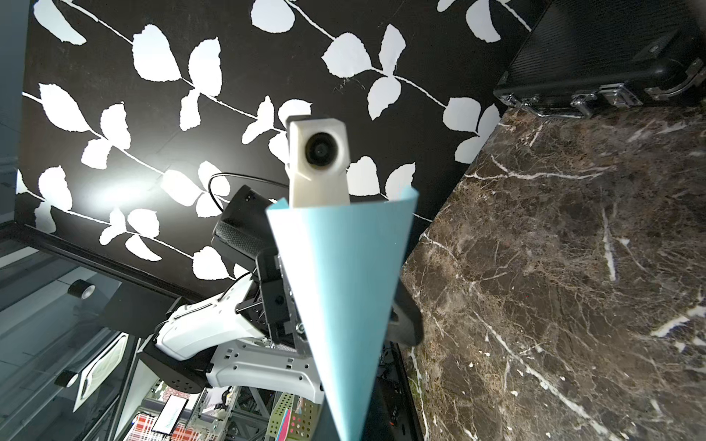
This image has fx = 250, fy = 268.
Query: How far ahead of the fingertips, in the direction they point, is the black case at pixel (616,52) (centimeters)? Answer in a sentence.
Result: Counting only the direction the gripper points, the black case at pixel (616,52) is ahead of the jaw tips by 28.0 centimeters.
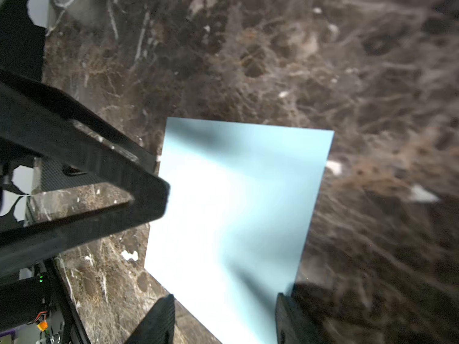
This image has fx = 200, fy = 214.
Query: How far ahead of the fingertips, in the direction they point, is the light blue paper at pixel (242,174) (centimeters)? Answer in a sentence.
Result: Counting only the direction the gripper points, the light blue paper at pixel (242,174) is ahead of the jaw tips by 4.3 centimeters.
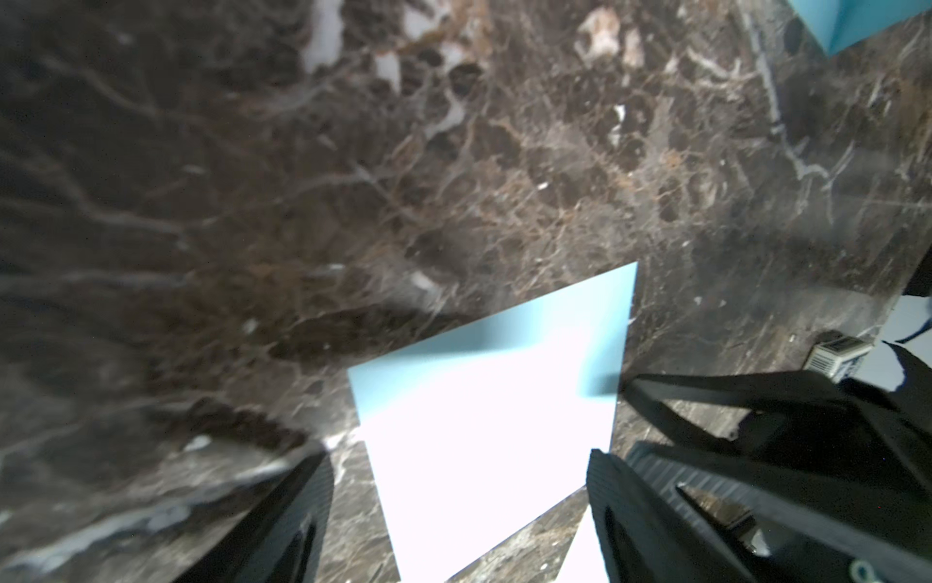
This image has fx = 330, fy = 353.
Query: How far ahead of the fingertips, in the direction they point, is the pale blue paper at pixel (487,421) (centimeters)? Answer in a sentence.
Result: Counting only the direction the gripper points, the pale blue paper at pixel (487,421) is ahead of the jaw tips by 2.6 centimeters.
